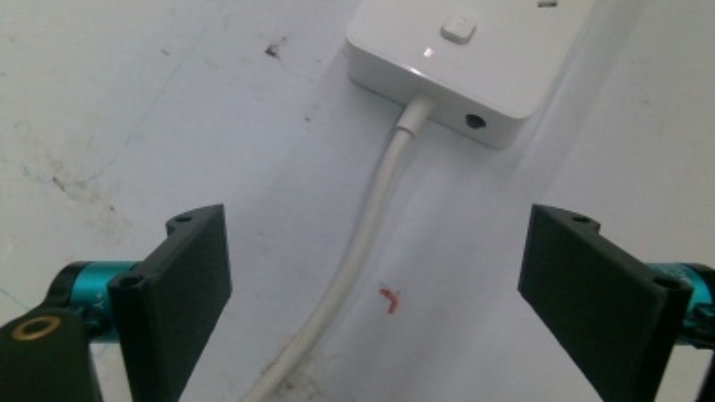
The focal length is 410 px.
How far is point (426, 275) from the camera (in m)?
0.18
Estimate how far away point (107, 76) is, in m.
0.21
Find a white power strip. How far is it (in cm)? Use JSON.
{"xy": [473, 51], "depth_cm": 16.5}
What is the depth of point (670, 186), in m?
0.17
